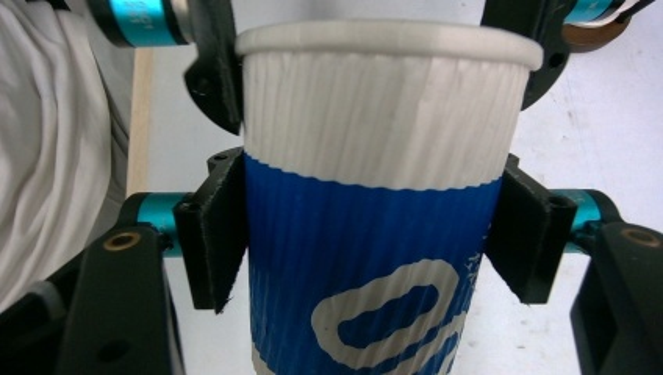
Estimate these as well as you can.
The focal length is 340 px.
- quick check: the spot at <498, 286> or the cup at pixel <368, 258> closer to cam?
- The cup at pixel <368, 258>.
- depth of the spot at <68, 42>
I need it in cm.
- Approx. 28.6 cm.
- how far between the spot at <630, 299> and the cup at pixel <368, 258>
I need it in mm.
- Approx. 41 mm.
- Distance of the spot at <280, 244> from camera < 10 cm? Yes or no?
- Yes.
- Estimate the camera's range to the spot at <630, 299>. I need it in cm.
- Approx. 5.2 cm.
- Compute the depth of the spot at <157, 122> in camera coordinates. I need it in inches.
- Approx. 8.2 in.
